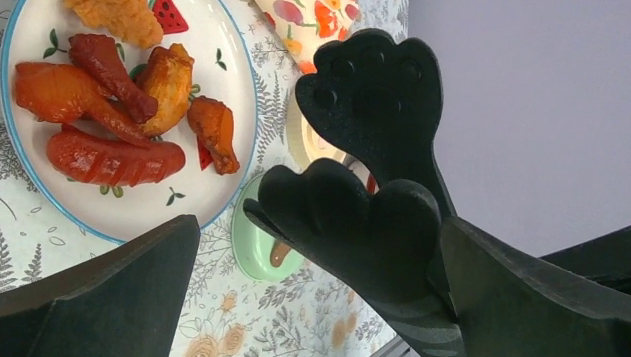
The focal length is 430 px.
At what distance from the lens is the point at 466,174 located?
798 millimetres

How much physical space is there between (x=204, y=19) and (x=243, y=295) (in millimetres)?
253

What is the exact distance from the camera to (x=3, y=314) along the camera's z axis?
66mm

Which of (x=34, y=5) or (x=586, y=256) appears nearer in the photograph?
(x=586, y=256)

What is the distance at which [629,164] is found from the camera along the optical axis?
0.668 metres

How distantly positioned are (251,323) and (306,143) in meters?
0.196

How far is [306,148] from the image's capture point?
0.473m

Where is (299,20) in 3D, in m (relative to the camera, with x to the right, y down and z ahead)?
(-0.015, -0.155, 0.419)

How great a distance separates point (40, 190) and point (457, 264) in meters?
0.219

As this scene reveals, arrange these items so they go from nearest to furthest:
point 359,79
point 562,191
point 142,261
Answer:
point 142,261 → point 359,79 → point 562,191

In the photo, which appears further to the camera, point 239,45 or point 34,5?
point 239,45

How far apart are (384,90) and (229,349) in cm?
34.5

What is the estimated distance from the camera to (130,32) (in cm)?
27.2

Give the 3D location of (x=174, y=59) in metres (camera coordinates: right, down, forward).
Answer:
(-0.097, -0.082, 0.296)

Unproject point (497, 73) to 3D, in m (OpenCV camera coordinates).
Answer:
(0.335, -0.193, 0.776)

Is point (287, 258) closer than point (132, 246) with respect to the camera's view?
No

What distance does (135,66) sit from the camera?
0.976 feet

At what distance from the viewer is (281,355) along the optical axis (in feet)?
1.555

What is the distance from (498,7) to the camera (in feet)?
2.552

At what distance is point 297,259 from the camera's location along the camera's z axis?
45.4 cm

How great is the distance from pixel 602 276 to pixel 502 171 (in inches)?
24.66

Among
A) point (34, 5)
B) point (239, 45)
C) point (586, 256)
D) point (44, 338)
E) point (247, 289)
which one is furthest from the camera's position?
point (247, 289)

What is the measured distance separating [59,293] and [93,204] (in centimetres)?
21.2
